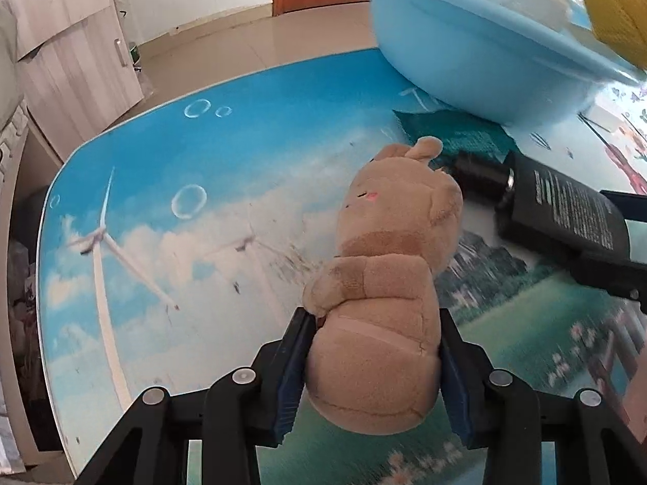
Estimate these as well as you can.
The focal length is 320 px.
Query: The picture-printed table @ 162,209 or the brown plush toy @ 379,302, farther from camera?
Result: The picture-printed table.
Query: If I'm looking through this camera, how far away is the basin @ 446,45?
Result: 15.3 centimetres.
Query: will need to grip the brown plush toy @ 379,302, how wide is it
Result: 3.8 centimetres.
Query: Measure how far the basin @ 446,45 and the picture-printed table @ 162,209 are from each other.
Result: 18.1 centimetres.
